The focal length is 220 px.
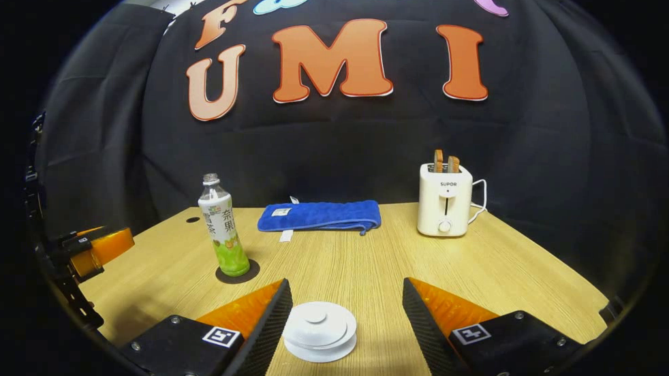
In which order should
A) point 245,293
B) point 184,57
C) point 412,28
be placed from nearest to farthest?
point 245,293
point 412,28
point 184,57

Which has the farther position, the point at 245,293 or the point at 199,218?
the point at 199,218

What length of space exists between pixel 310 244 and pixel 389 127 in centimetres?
46.8

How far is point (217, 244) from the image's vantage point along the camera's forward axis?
329mm

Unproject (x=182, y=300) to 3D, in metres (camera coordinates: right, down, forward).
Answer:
(-0.269, 0.222, 0.262)

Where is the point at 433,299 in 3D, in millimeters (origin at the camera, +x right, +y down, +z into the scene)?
(57, 74, 103)

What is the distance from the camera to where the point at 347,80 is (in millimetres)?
618

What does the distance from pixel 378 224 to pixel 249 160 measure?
1.642 ft

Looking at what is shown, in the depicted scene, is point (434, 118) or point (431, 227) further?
point (434, 118)

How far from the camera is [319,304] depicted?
212mm

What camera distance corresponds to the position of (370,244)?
493 mm

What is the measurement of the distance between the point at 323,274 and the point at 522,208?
0.76 m

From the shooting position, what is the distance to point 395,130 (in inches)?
26.19

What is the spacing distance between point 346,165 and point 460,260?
0.49m

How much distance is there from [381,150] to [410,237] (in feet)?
1.10

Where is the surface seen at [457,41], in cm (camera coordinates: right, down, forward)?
(41.9, -58.1, 50.0)

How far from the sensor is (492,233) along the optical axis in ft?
1.49

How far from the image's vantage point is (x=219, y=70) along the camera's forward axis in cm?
60.6

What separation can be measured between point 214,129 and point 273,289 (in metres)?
0.76

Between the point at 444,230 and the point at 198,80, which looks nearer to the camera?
the point at 444,230

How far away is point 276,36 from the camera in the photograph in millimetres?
563

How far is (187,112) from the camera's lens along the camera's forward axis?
26.28 inches

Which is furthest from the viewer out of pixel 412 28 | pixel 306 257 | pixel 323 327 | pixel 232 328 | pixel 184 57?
pixel 184 57
